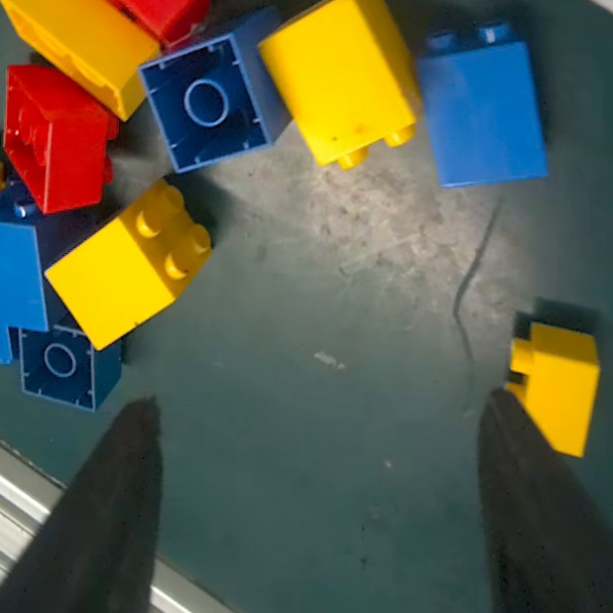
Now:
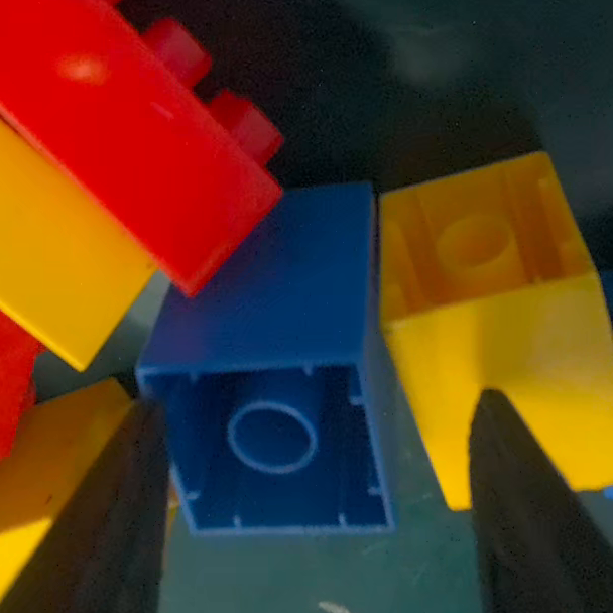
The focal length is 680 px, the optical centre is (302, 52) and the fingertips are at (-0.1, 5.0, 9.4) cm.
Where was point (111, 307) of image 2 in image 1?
[130, 57]
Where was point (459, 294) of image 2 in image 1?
[294, 23]
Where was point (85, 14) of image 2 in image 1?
out of view
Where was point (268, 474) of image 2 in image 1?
[207, 127]
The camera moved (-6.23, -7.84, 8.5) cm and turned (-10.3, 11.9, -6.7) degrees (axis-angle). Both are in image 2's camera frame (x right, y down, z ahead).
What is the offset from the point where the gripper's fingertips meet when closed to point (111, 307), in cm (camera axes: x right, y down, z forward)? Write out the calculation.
Match in image 1: (130, 57)
Lens distortion: small
Corrected for the turn = (130, 57) rotated by (10.3, -11.9, 6.7) degrees = (-28, -102)
Shift in y = -102 - 307 = -409 px
Pixels from centre = -102 - 52 = -154 px
Depth = (focal length * move down - pixels from centre * move ahead) / shift = (680 * (-7.84) - (-154) * 8.5) / (-409) = (-5331.2 - (-1309)) / (-409) = -4022.2 / (-409) = 9.8 cm
Right of the camera ~ -2.8 cm
Down from the camera ~ 3.5 cm
Offset = (right, down, depth) - fingertips = (-2.8, 3.5, 9.8) - (-0.1, 5.0, 9.4) = (-2.7, -1.5, 0.4) cm
If I closed now, would that point be between the fingertips? maybe
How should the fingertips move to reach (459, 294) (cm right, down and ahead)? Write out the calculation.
Match in image 1: (294, 23)
Lens distortion: small
Corrected for the turn = (294, 23) rotated by (10.3, -11.9, 6.7) degrees = (159, -114)
Shift in y = -114 - 294 = -408 px
Pixels from centre = -114 - 52 = -166 px
Depth = (focal length * move down - pixels from centre * move ahead) / shift = (680 * (-7.84) - (-166) * 8.5) / (-408) = (-5331.2 - (-1411)) / (-408) = -3920.2 / (-408) = 9.6 cm
Right of the camera ~ 2.2 cm
Down from the camera ~ 3.2 cm
Offset = (right, down, depth) - fingertips = (2.2, 3.2, 9.6) - (-0.1, 5.0, 9.4) = (2.3, -1.8, 0.2) cm
If I closed now, would that point be between the fingertips? maybe
